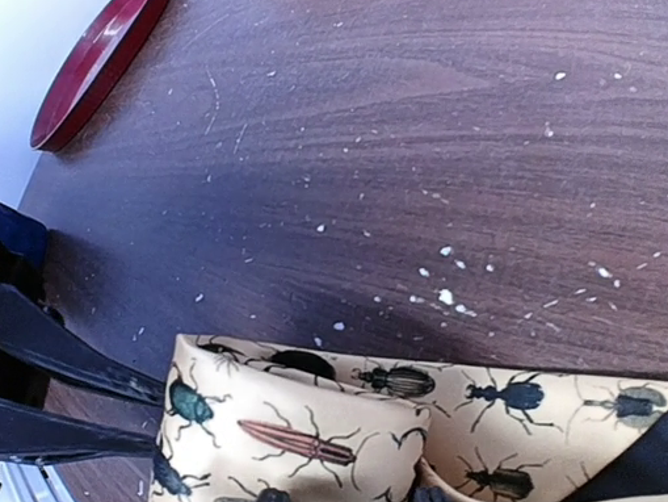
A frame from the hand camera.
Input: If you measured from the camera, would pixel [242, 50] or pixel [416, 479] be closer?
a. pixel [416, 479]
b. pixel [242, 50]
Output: a.
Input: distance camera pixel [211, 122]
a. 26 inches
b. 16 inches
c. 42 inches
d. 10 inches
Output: d.
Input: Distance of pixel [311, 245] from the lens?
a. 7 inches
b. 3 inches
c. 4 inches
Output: a.
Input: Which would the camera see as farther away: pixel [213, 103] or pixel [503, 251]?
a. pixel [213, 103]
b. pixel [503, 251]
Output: a.
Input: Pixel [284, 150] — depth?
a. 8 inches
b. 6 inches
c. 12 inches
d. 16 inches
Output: a.
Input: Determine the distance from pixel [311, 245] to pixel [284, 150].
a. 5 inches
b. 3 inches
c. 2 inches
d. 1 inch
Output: c.
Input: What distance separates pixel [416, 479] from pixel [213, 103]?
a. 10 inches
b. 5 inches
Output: a.
